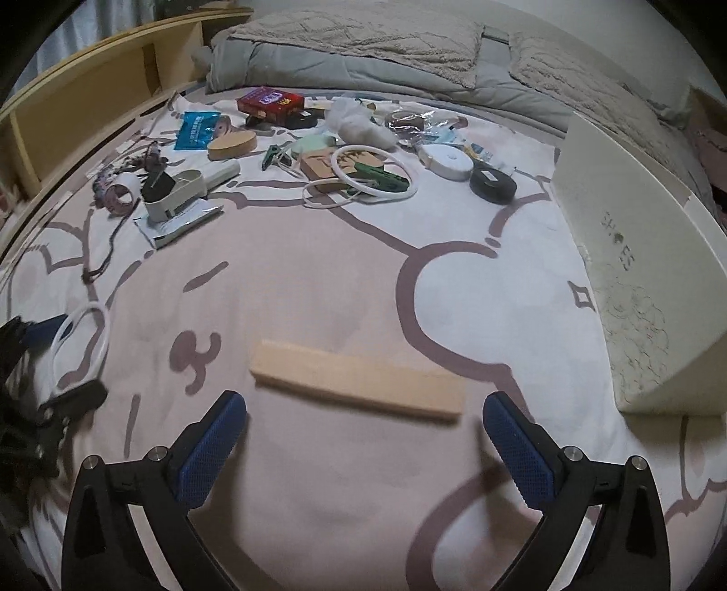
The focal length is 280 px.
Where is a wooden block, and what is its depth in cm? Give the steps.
Location: (359, 382)
Edges: (354, 405), (362, 358)
Size in pixels = √((362 − 354)² + (405 − 358)²) = 48 px
Actual size ≈ 2.2 cm
Depth = focal length × actual size / size in pixels = 280 × 2.2 / 48 = 12.8 cm
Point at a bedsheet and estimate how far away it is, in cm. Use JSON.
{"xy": [318, 282], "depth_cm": 16.3}
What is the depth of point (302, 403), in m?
0.122
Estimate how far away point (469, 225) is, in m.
0.208
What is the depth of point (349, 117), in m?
0.229
